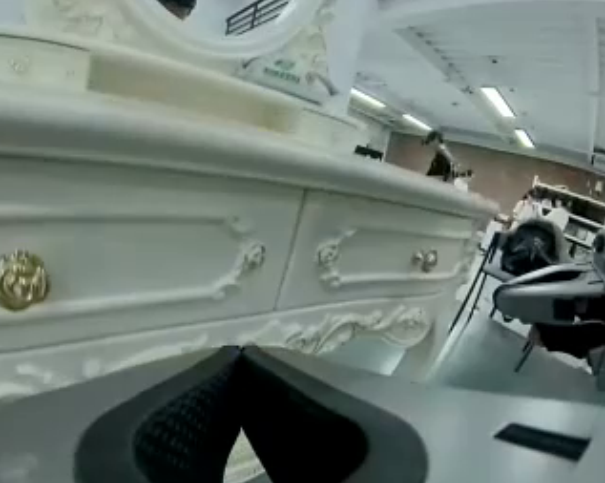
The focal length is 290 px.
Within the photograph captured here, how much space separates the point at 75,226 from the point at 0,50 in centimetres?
33.3

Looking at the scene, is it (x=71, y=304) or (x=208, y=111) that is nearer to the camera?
(x=71, y=304)

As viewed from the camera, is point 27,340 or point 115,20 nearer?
point 27,340

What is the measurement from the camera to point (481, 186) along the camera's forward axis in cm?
579.6

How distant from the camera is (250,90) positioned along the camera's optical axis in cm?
44.5

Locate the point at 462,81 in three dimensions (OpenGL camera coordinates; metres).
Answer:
(2.603, 2.377, -3.985)

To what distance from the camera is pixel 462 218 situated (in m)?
0.410

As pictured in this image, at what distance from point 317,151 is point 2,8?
1.803 feet

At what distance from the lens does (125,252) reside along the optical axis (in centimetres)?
15.2

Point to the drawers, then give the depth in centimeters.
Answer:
(18, 275), 10.0 centimeters

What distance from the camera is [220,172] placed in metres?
0.170

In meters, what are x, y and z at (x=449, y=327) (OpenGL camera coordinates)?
(0.318, -0.185, -0.609)

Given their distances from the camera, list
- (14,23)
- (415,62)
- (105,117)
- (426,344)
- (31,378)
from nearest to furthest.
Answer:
(105,117), (31,378), (14,23), (426,344), (415,62)

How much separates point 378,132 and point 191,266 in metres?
5.882

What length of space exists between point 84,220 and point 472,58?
463.8cm

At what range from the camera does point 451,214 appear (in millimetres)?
382

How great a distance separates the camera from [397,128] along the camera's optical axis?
5.664 m

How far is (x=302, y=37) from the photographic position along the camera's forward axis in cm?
56.1
